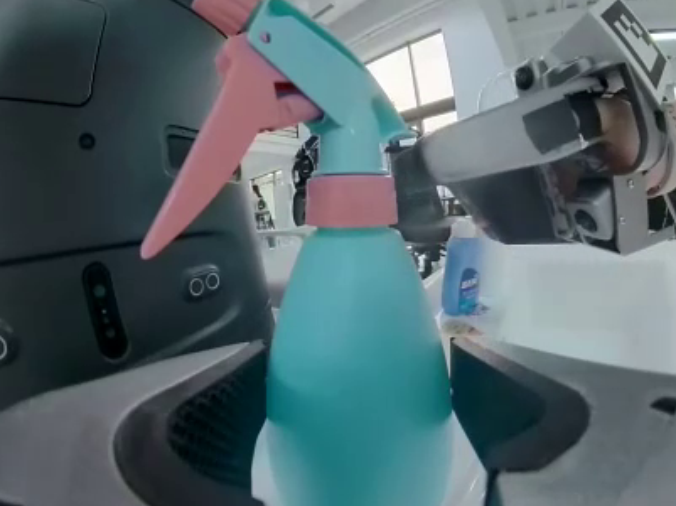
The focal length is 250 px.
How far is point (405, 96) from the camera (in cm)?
513.9
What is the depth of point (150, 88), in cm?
21.8
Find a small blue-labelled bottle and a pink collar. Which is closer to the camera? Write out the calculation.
Small blue-labelled bottle: pixel (467, 279), depth ≈ 27.4 cm
Pink collar: pixel (346, 199), depth ≈ 8.2 cm
Depths: 8.2 < 27.4
Closer: pink collar
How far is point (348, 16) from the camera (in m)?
4.726
